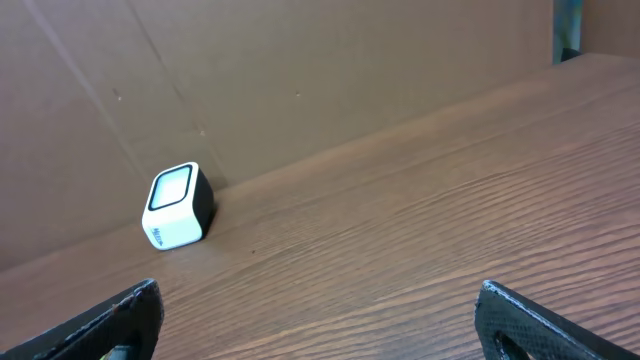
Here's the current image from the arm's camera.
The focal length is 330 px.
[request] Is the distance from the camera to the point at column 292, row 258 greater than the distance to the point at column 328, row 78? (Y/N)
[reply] N.
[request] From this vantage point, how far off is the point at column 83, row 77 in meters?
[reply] 0.546
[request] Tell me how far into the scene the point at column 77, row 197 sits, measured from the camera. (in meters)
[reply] 0.641
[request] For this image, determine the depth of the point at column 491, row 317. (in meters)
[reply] 0.086
